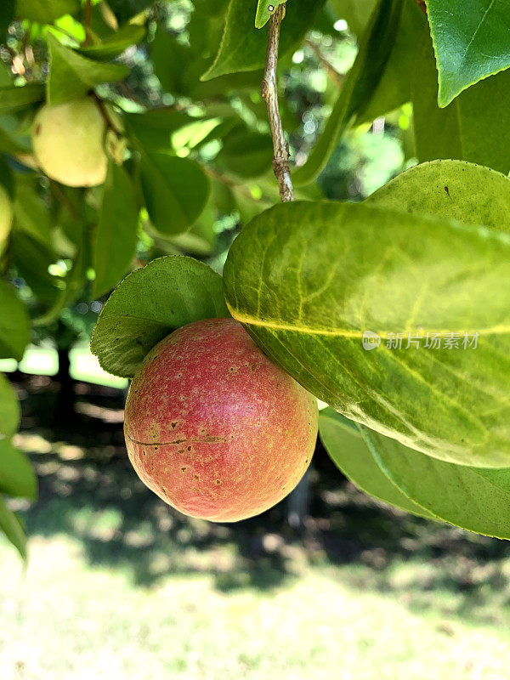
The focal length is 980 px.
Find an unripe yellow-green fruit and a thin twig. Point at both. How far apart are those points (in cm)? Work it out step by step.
Unripe yellow-green fruit: pixel (71, 143), depth ≈ 46.4 cm
Thin twig: pixel (274, 110), depth ≈ 26.5 cm
Difference in the image plane ≈ 9.7 cm
Depth difference = 46.4 - 26.5 = 19.9 cm
Total distance = √(difference in the image plane² + depth difference²) = √(9.7² + 19.9²) = 22.1 cm
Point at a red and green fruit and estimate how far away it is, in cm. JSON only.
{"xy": [218, 424], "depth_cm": 27.6}
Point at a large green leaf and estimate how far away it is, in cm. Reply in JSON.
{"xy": [155, 310], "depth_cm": 29.2}
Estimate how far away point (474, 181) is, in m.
0.255
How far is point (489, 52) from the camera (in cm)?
26.7
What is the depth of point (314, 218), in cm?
21.7
